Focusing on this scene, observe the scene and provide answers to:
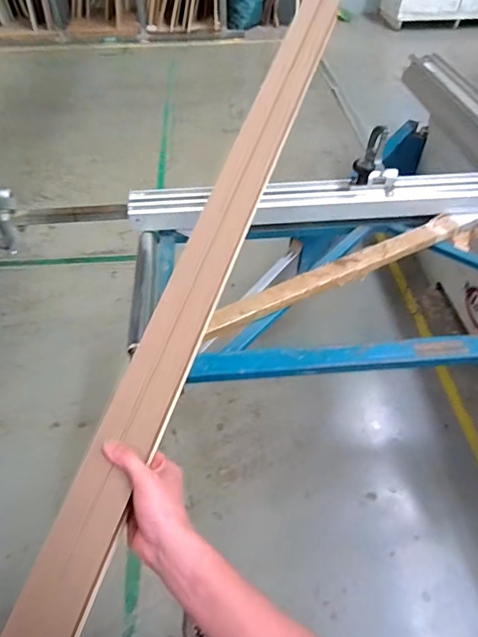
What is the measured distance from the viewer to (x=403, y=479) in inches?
59.81

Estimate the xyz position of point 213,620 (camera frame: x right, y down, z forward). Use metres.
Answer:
(-0.023, 0.277, 0.373)

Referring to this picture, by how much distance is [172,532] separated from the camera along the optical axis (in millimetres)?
403

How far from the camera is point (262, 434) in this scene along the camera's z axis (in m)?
1.653

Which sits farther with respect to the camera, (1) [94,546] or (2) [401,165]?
(2) [401,165]

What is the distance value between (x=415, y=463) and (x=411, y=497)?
0.134m

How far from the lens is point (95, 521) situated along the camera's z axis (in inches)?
16.66

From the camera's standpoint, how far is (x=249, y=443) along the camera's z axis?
1631 mm

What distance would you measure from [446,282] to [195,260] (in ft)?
5.930

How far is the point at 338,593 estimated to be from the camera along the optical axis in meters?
1.300

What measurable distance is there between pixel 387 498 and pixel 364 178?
1.078 m

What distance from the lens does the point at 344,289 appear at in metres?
1.986

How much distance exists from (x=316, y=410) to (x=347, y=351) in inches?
34.50

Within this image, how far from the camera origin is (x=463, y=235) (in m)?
1.190

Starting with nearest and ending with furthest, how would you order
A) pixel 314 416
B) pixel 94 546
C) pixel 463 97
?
pixel 94 546 → pixel 314 416 → pixel 463 97

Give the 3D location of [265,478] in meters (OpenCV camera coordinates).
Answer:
(0.100, 0.605, 1.560)

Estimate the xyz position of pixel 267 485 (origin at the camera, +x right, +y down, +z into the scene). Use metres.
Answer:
(0.107, 0.627, 1.546)

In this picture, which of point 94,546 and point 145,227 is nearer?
point 94,546

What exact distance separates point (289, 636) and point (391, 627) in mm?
1156

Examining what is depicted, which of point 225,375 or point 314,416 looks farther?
point 314,416

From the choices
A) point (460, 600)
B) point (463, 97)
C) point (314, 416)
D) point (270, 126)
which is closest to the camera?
point (270, 126)

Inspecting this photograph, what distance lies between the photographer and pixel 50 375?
1939 millimetres

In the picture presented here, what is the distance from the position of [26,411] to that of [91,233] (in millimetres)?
1127
